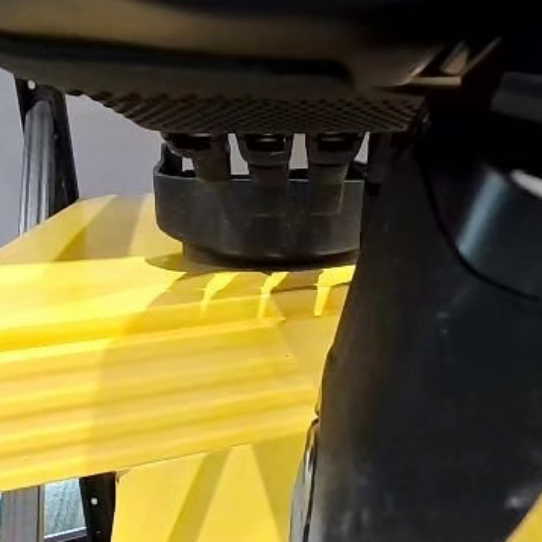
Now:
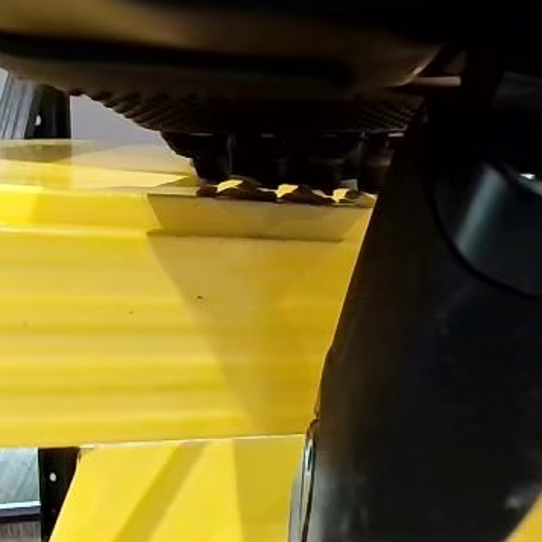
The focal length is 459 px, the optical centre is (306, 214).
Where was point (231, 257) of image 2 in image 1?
[287, 333]
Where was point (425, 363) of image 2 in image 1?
on the gripper
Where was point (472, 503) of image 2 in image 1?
on the gripper
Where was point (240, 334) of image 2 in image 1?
[297, 379]
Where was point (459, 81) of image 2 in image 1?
on the gripper
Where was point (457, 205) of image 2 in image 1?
on the gripper
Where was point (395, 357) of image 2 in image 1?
on the gripper
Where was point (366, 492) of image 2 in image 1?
on the gripper
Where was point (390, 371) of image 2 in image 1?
on the gripper
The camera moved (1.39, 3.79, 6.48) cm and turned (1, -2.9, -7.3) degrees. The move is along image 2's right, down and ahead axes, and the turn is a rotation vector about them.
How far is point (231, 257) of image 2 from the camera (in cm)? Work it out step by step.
Match in image 1: (287, 333)
Lens distortion: small
Corrected for the turn = (287, 333) rotated by (-1, 2.9, 7.3) degrees = (295, 339)
Shift in y = 339 - 257 = 82 px
Pixels from centre = 339 - 214 = 125 px
Depth = (focal length * move down - pixels from centre * move ahead) / shift = (459 * 3.79 - 125 * 6.48) / 82 = (1739.61 - 810) / 82 = 929.61 / 82 = 11.3 cm
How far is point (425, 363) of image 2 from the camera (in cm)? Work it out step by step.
Match in image 1: it moves with the camera, so can't triangulate
Depth by eye ~ 6.6 cm
